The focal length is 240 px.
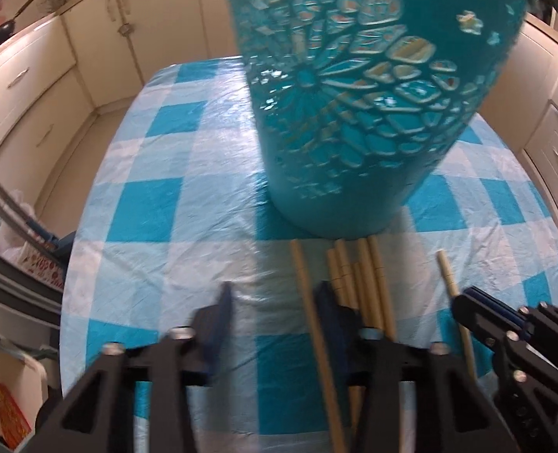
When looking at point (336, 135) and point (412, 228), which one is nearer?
point (336, 135)

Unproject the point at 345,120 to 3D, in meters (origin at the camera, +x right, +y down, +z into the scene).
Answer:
(0.021, -0.033, 0.068)

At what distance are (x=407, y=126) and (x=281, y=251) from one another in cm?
9.7

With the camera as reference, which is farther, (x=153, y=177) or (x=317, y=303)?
(x=153, y=177)

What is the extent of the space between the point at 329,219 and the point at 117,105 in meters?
1.437

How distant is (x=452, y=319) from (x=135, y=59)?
1.352m

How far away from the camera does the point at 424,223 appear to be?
0.491 ft

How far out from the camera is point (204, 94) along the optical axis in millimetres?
228

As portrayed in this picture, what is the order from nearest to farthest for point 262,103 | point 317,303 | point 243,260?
point 262,103 → point 317,303 → point 243,260

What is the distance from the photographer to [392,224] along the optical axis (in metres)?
0.149

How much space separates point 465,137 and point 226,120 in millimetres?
279

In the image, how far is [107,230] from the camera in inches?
5.55

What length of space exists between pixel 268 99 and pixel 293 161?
0.029 metres

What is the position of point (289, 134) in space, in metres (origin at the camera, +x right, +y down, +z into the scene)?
(0.004, -0.036, 0.087)

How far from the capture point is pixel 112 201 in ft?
0.505

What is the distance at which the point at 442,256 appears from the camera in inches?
5.32

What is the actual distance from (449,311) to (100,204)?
266mm

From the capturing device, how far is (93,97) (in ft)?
2.889

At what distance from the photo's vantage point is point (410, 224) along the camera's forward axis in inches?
5.87

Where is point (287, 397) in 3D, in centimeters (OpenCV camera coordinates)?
(0.5, 8.5, 9.7)

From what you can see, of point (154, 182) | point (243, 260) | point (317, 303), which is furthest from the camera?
point (154, 182)

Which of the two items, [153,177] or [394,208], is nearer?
[394,208]

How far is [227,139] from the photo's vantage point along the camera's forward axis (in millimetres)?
188
